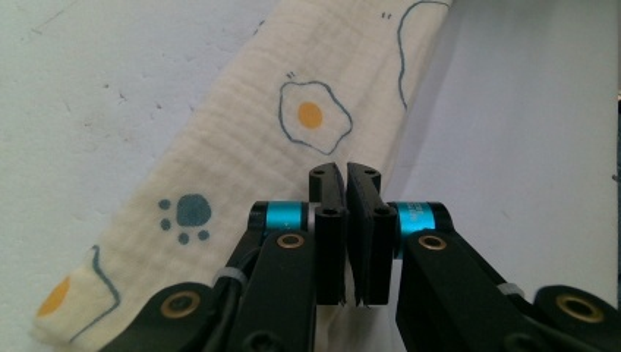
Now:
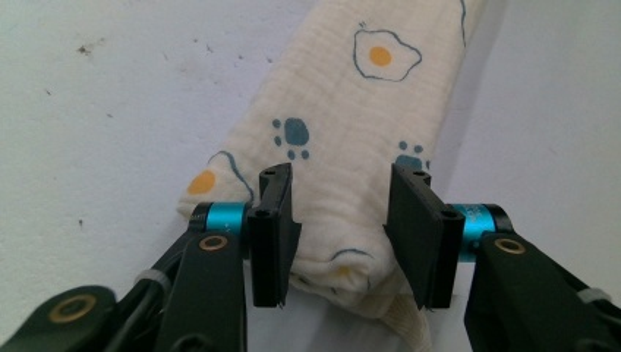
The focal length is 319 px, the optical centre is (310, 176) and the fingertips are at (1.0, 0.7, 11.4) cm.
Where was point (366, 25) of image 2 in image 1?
[296, 76]
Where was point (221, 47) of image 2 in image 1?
[137, 94]
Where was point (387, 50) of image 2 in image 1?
[319, 108]
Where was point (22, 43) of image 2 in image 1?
out of view
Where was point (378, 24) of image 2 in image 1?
[310, 74]
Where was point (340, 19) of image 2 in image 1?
[264, 70]
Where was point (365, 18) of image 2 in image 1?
[294, 67]
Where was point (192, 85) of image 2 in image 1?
[97, 144]
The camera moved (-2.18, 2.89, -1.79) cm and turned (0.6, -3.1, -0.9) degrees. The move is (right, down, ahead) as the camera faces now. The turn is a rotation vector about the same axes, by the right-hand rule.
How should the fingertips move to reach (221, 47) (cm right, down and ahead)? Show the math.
Same point in image 1: (137, 94)
Lens distortion: small
Corrected for the turn = (137, 94) rotated by (-0.6, 3.1, 0.9) degrees = (160, 97)
Disparity in x = 160 - 221 = -61 px
Pixels from centre = 160 - 310 = -150 px
Depth = (focal length * move right - pixels from centre * move ahead) / disparity = (319 * (-2.18) - (-150) * (-1.79)) / (-61) = (-695.42 - 268.5) / (-61) = -963.92 / (-61) = 15.8 cm
Right of the camera = (x - centre x) * depth / focal length = (221 - 310) * 15.8 / 319 = -4.4 cm
Down from the camera = (y - centre y) * depth / focal length = (47 - 176) * 15.8 / 319 = -6.4 cm
Offset = (right, down, depth) - fingertips = (-4.4, -6.4, 15.8) - (1.0, 0.7, 11.4) = (-5.4, -7.1, 4.4) cm
Would the fingertips close on that exact spot? no
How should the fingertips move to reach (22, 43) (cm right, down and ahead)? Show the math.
Same point in image 1: out of view, so can't triangulate
Depth by eye ≈ 15.3 cm
Right of the camera = (x - centre x) * depth / focal length = (22 - 310) * 15.3 / 319 = -13.8 cm
Down from the camera = (y - centre y) * depth / focal length = (43 - 176) * 15.3 / 319 = -6.4 cm
Offset = (right, down, depth) - fingertips = (-13.8, -6.4, 15.3) - (1.0, 0.7, 11.4) = (-14.8, -7.1, 3.9) cm
Would the fingertips close on that exact spot? no
